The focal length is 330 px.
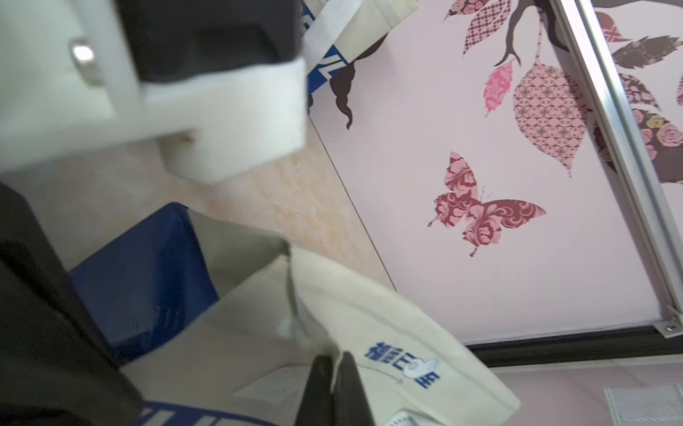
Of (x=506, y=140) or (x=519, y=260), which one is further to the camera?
(x=519, y=260)

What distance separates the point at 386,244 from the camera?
0.71 m

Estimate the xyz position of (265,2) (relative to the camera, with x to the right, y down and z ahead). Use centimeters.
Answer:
(-1.3, -3.3, 5.3)

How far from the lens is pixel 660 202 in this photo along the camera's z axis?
18.81 inches

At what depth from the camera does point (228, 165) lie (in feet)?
0.21

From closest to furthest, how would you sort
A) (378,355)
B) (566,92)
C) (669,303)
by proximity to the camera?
(378,355), (566,92), (669,303)

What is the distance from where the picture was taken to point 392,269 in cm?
72.8

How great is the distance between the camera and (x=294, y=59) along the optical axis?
6.1 cm

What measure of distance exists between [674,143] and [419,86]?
36.0cm

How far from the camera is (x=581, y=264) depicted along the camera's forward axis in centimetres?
57.8

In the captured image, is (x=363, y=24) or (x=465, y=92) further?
(x=465, y=92)

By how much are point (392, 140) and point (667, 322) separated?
50.9cm

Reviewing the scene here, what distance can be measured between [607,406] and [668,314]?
171 mm

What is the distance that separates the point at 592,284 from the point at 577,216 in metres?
0.12

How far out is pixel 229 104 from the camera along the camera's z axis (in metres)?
0.06

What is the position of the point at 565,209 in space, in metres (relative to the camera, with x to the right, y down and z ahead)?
(0.363, -0.009, 0.554)

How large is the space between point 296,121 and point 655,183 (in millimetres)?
598

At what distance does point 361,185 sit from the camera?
2.228 ft

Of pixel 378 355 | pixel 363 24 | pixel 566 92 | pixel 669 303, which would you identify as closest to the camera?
pixel 378 355

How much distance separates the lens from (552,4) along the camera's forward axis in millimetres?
439

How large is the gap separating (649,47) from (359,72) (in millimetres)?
408

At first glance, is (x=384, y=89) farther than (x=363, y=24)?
Yes

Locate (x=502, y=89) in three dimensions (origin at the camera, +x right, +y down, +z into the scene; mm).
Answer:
(253, -185, 520)
